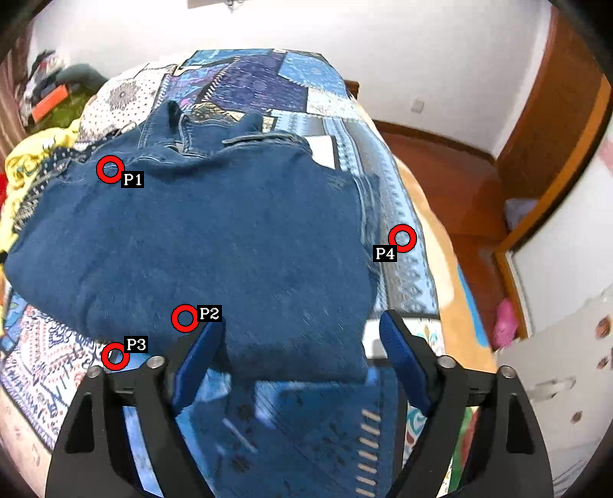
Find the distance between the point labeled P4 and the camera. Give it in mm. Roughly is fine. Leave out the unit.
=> 207
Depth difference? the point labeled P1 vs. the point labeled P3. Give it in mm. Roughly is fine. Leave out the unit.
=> 89
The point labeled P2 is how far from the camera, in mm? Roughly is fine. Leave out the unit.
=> 129
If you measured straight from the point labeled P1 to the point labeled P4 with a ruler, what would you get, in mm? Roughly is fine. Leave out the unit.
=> 343
